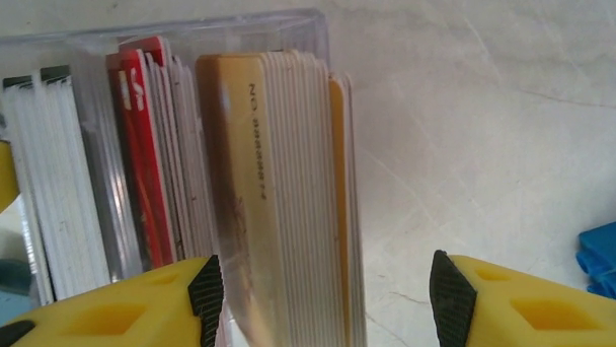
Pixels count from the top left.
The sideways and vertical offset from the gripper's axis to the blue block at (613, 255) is 4.1 in right and 1.3 in down.
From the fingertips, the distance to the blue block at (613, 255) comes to 4.6 in.
